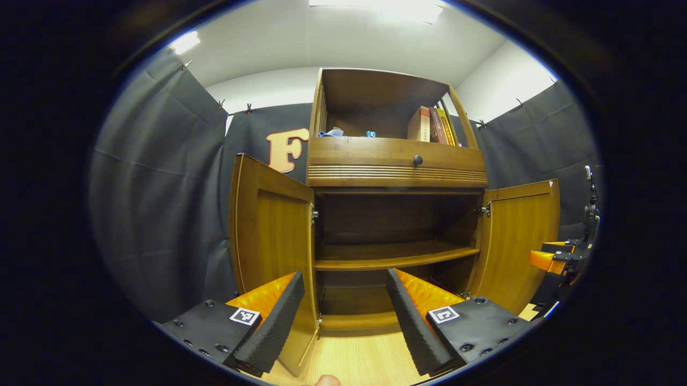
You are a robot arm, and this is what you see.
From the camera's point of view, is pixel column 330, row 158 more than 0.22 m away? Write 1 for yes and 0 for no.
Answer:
1
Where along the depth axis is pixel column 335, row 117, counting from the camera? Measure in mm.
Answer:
~884 mm
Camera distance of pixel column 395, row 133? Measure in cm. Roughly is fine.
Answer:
~87 cm
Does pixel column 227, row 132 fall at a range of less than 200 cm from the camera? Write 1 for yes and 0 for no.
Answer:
1
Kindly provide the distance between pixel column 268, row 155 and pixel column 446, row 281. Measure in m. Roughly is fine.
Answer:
~1.26 m
